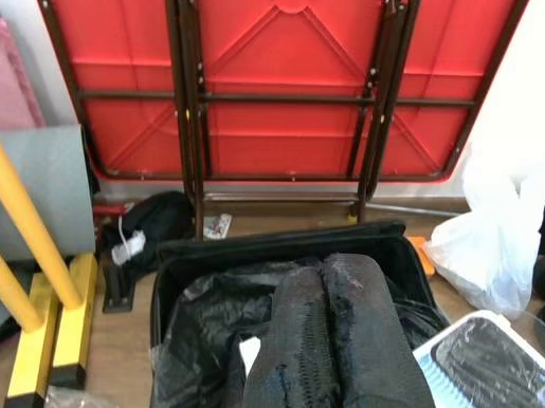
Looking at this photo, is point (285, 147) farther from the camera than point (204, 26)? Yes or no? yes
Estimate, in the real 3D scene, the distance from point (96, 330) to point (399, 241). In mm, please. Tell me briefly. Point (96, 330) and point (399, 241) are 703 millimetres apart.
Is point (96, 330) less than 600 millimetres away from where the picture was taken? Yes or no? no
Taking 400 millimetres as the threshold, is point (399, 241) beyond it from the camera? Yes or no? yes
Pick the nearer of point (359, 202) and point (2, 39). Tell me briefly. Of point (359, 202) and point (2, 39), the lower depth value goes to point (2, 39).
What distance is point (167, 224) from the camera at (mm)? Tell me briefly. Seen from the camera, point (167, 224) lies at a depth of 1111 millimetres.
